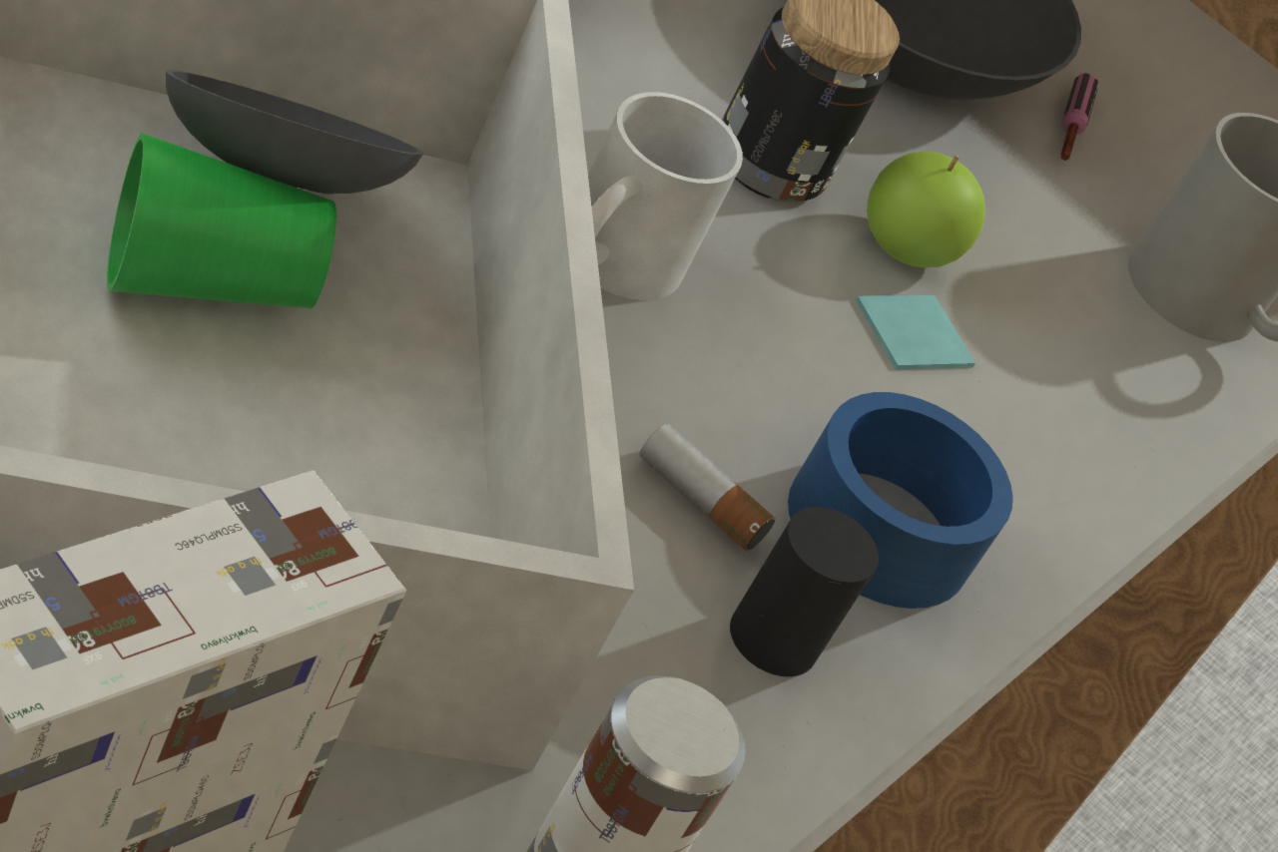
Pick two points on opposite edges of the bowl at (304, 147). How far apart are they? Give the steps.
Real span ≈ 10.8 cm
Endpoints: (171, 103), (397, 178)
Span in the image = √((397 - 171)² + (178 - 103)²) = 238 px
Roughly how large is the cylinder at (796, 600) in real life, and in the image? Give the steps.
Real span ≈ 8.0 cm
Endpoints: (755, 665), (850, 518)
Span in the image = √((850 - 755)² + (665 - 518)²) = 175 px
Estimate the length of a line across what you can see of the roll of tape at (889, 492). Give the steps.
Real span ≈ 9.5 cm
Endpoints: (817, 442), (982, 556)
Span in the image = √((982 - 817)² + (556 - 442)²) = 201 px
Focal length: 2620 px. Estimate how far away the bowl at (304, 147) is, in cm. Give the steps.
Distance = focal length × real span / span in the image = 2620 × 10.8 / 238 = 118.9 cm
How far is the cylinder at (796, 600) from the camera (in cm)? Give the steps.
Distance = focal length × real span / span in the image = 2620 × 8.0 / 175 = 119.8 cm
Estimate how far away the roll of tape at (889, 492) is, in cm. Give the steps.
Distance = focal length × real span / span in the image = 2620 × 9.5 / 201 = 123.8 cm
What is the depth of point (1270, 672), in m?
2.819
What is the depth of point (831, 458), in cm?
123.5
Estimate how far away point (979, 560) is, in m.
1.259
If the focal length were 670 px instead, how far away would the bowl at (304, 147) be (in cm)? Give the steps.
Distance = focal length × real span / span in the image = 670 × 10.8 / 238 = 30.4 cm
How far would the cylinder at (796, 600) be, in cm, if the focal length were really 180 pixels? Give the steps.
Distance = focal length × real span / span in the image = 180 × 8.0 / 175 = 8.2 cm
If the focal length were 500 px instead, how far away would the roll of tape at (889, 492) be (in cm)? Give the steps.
Distance = focal length × real span / span in the image = 500 × 9.5 / 201 = 23.6 cm
